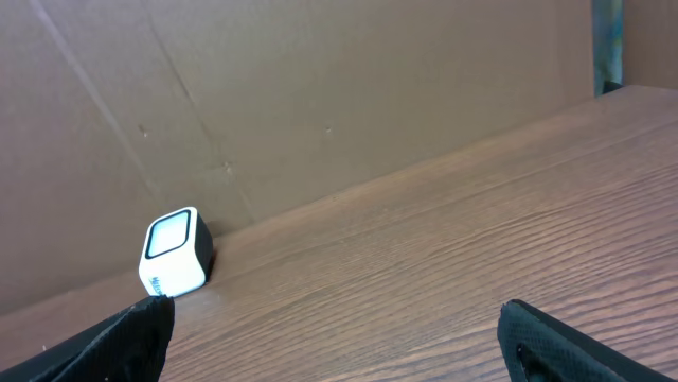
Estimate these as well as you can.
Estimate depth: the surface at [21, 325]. 0.628 m
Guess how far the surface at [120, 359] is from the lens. 0.074 m
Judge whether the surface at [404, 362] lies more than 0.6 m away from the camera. Nope
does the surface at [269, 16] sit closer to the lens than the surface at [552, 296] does Nope
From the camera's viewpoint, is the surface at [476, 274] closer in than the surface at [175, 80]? Yep
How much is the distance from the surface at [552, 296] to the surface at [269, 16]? 0.527 m
